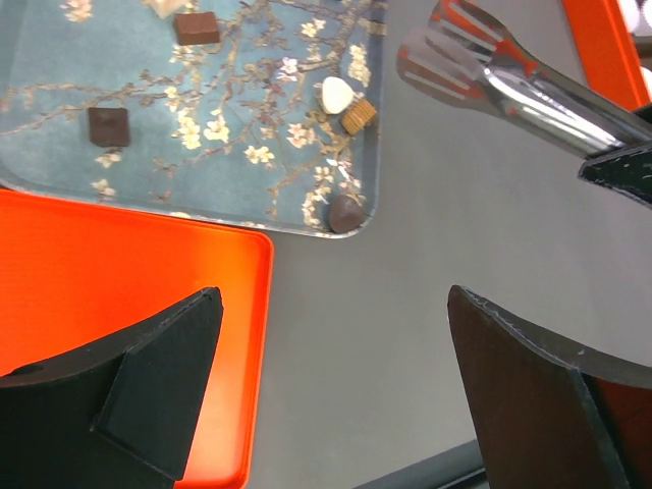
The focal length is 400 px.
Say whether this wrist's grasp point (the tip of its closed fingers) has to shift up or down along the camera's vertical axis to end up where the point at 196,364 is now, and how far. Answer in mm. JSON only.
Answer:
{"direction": "down", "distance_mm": 18}

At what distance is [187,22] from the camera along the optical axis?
325mm

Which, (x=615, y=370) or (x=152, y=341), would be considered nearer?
(x=615, y=370)

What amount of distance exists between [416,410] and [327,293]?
0.455ft

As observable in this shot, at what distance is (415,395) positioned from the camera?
14.60 inches

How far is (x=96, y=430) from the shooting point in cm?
7.3

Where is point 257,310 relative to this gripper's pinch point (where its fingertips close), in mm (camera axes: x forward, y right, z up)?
(179, -62, -34)

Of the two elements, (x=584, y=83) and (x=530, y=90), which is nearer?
(x=530, y=90)

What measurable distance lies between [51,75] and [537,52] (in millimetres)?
534

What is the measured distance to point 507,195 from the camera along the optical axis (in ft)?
1.472

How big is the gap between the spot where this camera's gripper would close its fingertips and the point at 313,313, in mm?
202

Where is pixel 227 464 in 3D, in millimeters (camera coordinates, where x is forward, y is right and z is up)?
(303, -80, -168)

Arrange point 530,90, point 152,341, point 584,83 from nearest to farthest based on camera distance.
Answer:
point 152,341
point 530,90
point 584,83

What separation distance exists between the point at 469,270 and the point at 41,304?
372 millimetres

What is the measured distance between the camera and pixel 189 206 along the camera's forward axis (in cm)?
31.9

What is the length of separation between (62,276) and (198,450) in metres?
0.162

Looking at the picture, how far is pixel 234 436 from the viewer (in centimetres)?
30.8

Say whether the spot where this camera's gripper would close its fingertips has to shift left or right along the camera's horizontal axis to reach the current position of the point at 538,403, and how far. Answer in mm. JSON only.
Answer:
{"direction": "right", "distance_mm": 42}

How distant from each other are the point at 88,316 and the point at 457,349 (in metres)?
0.263

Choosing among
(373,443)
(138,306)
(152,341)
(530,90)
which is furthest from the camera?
(373,443)

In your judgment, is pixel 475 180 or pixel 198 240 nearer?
pixel 198 240

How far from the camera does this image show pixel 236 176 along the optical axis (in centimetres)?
33.6

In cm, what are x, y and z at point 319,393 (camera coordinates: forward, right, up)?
(33.9, -1.0, -12.7)

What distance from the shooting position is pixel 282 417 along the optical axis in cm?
32.5

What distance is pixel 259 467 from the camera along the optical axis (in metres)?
0.313

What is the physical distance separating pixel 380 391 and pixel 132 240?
0.803 ft

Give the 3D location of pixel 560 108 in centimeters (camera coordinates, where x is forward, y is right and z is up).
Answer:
(23.7, 13.8, 8.2)
